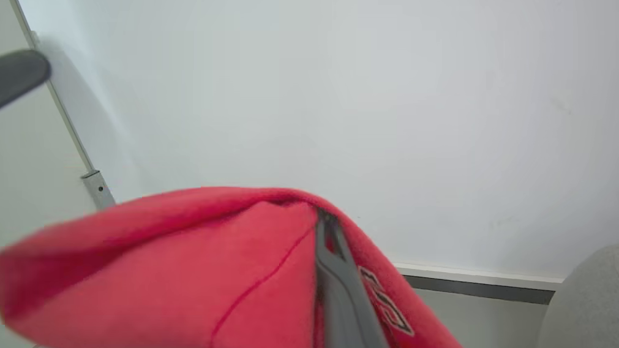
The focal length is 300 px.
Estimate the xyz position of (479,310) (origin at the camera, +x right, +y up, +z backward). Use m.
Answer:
(0.369, -0.297, -0.610)

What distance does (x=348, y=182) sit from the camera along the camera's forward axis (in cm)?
66.1

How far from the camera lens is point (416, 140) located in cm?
56.7

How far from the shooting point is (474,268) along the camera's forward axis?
631 mm

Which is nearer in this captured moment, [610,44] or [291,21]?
[610,44]

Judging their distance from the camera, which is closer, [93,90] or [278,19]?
[278,19]

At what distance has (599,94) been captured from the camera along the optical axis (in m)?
0.431

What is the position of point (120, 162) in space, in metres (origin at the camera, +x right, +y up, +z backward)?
(-0.582, 0.034, -0.928)

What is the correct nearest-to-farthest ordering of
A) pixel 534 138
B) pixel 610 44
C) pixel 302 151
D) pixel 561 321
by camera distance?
pixel 561 321, pixel 610 44, pixel 534 138, pixel 302 151

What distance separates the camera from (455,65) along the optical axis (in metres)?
0.494

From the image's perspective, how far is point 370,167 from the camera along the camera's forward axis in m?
0.626

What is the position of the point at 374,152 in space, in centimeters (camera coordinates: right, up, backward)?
(13.1, 4.3, -60.9)

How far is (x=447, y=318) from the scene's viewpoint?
1.995 feet

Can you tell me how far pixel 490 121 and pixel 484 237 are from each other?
244 millimetres

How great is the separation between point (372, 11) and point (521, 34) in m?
0.231

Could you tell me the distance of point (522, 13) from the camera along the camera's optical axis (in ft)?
1.419

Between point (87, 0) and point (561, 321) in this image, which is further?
point (87, 0)

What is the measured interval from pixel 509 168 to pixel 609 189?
0.534 ft

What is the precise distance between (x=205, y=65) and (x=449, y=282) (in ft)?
2.421

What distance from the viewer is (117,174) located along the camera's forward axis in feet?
3.161

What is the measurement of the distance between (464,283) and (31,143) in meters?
1.028

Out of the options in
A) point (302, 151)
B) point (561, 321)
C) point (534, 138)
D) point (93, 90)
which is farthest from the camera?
point (93, 90)

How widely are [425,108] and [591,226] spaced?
37.3 centimetres
